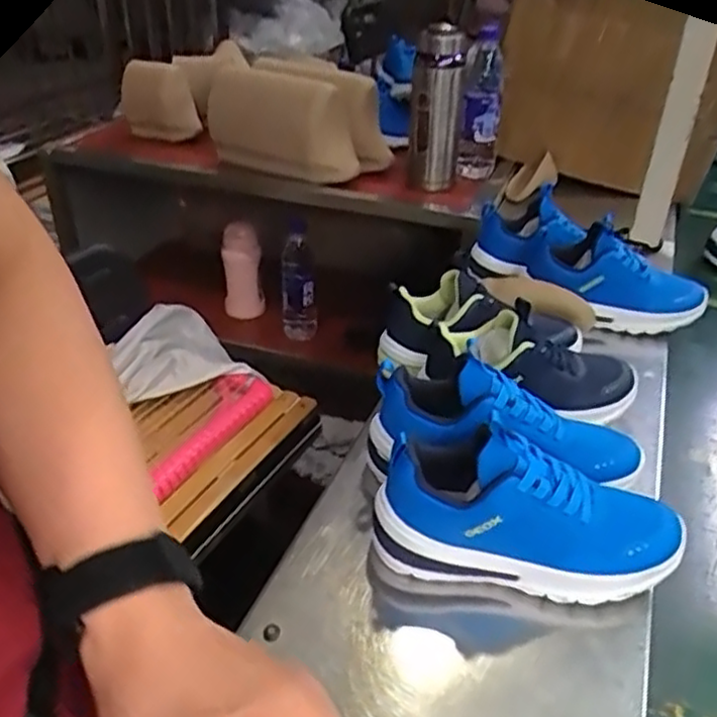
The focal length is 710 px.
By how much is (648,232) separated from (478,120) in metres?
0.305

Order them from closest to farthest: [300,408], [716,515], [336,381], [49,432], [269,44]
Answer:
[49,432]
[716,515]
[300,408]
[336,381]
[269,44]

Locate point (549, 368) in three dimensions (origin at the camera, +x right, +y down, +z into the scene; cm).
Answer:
(17.3, 0.9, 64.0)

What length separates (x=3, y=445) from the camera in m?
0.301

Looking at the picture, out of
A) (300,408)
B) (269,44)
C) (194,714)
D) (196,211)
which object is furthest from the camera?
(269,44)

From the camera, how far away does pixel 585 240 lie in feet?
2.753

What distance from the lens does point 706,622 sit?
21.63 inches

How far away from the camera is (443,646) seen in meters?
0.496

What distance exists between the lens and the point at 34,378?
307 mm

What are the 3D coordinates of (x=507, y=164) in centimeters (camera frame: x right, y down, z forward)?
(25.8, -33.7, 122.7)

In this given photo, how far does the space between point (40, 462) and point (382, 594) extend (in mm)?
328

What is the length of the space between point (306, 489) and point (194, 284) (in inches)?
19.71

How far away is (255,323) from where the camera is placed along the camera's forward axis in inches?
54.67

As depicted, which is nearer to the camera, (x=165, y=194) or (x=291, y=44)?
(x=165, y=194)

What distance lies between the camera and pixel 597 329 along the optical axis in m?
0.826

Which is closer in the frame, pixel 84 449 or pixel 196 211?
pixel 84 449

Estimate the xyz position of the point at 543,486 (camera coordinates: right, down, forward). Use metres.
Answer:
(0.129, 0.089, 0.491)

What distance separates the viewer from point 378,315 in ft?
4.031

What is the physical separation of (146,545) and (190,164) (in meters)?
1.130

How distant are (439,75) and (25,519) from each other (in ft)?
2.860

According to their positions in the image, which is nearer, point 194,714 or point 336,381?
point 194,714

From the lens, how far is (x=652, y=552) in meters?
0.505

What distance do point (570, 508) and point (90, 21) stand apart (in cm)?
246.9
